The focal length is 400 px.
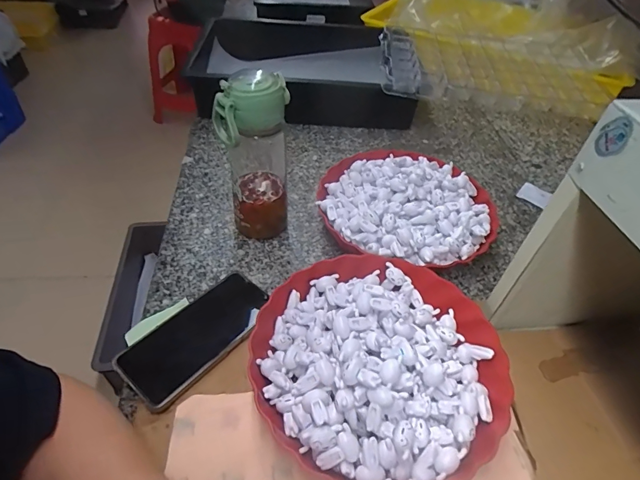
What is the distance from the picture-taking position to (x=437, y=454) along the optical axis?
335mm

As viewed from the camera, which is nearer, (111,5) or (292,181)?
(292,181)

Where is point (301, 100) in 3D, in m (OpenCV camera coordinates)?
(-0.033, -0.247, 0.715)

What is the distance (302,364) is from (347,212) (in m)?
0.22

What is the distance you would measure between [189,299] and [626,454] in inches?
18.22

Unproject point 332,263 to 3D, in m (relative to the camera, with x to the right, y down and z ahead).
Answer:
(0.014, 0.027, 0.464)

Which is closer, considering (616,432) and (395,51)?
(616,432)

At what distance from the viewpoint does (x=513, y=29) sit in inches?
44.43

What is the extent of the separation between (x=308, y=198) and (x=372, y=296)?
24.2 centimetres

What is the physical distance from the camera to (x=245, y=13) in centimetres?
105.5

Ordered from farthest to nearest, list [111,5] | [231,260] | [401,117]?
1. [111,5]
2. [401,117]
3. [231,260]

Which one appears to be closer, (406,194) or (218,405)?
(218,405)

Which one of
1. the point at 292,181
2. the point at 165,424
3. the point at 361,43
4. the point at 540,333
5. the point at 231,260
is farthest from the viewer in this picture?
the point at 361,43

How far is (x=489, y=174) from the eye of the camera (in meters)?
0.70

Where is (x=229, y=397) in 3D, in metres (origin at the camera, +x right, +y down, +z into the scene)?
(-0.088, 0.153, 0.393)

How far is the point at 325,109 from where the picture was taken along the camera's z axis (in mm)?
739

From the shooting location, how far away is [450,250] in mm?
500

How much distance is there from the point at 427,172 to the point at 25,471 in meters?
0.54

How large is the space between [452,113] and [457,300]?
0.53 m

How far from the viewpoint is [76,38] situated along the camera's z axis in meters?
2.19

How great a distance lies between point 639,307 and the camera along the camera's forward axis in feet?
1.56

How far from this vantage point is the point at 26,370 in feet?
1.06

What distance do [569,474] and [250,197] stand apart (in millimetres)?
428
